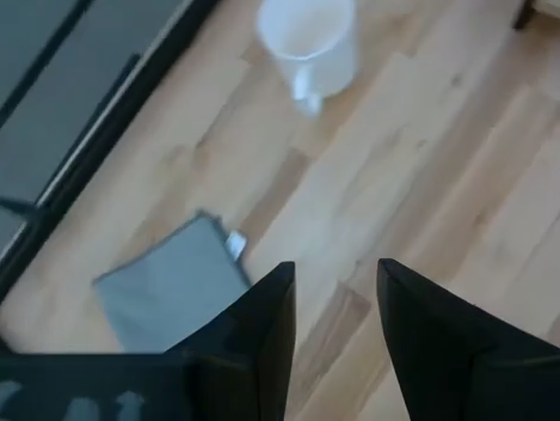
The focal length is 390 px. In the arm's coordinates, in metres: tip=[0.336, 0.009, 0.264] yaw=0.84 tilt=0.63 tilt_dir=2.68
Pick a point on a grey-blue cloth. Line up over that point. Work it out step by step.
Grey-blue cloth: pixel (170, 291)
Where the gripper would land: (365, 300)
Error right in the image: about -0.201 m
Error up in the image: about 0.010 m
Image right, in the arm's axes = (cos(yaw), sin(yaw)) = (cos(0.84), sin(0.84)) = (0.667, 0.745)
Image up, in the arm's axes = (-sin(yaw), cos(yaw)) = (-0.745, 0.667)
Move = error right * image right + error up * image up = -0.201 * (0.667, 0.745) + 0.010 * (-0.745, 0.667) = (-0.142, -0.143) m
Goal = tip + move = (0.336, 0.009) + (-0.142, -0.143) = (0.194, -0.134) m
Distance to move = sqrt((-0.142)^2 + (-0.143)^2) = 0.202 m
Already lined up (within 0.02 m)? 0.202 >= 0.02, so no
